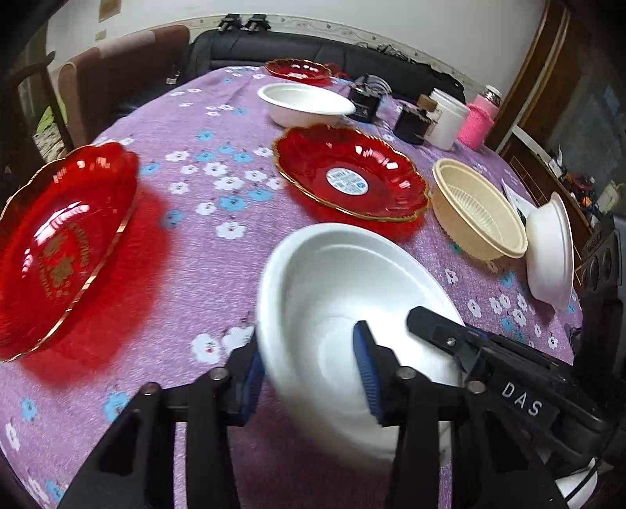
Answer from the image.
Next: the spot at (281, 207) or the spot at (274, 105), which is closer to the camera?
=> the spot at (281, 207)
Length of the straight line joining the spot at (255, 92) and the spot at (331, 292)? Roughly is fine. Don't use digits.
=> forty-two centimetres
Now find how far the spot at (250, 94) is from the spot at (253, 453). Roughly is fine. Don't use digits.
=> forty-nine centimetres
